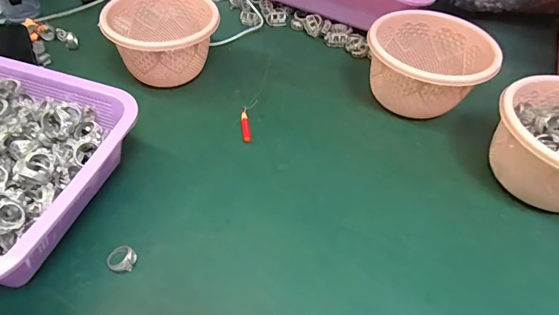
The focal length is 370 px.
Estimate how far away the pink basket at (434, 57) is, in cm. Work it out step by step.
Edges: (370, 61), (502, 61)
Physical span across the view ≈ 17.2 cm
Apparent span = 502 - 370 = 132 px
Distance from the camera = focal length · physical span / apparent span = 370 · 17.2 / 132 = 48.2 cm
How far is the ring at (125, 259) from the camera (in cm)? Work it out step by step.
Edges: (106, 259), (137, 259)
Physical span across the view ≈ 2.8 cm
Apparent span = 137 - 106 = 31 px
Distance from the camera = focal length · physical span / apparent span = 370 · 2.8 / 31 = 33.4 cm
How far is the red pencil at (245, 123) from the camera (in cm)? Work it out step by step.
Edges: (243, 108), (248, 143)
Physical span across the view ≈ 4.4 cm
Apparent span = √((248 - 243)² + (143 - 108)²) = 35 px
Distance from the camera = focal length · physical span / apparent span = 370 · 4.4 / 35 = 46.5 cm
